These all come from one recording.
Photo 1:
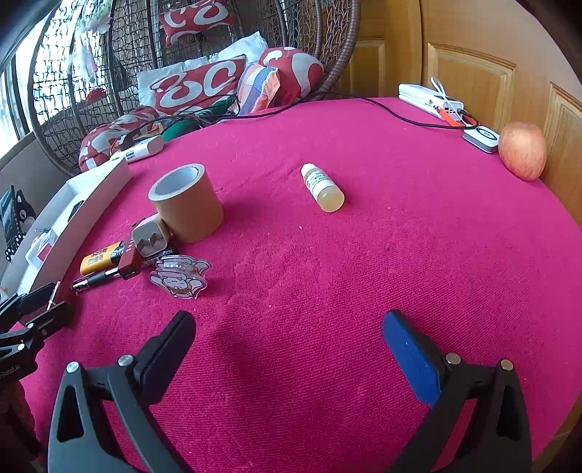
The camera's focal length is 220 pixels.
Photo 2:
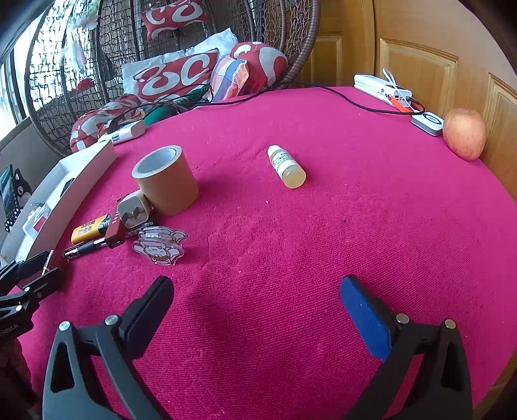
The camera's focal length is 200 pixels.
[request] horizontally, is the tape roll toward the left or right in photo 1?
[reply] left
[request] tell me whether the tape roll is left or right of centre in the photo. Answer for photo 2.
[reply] left
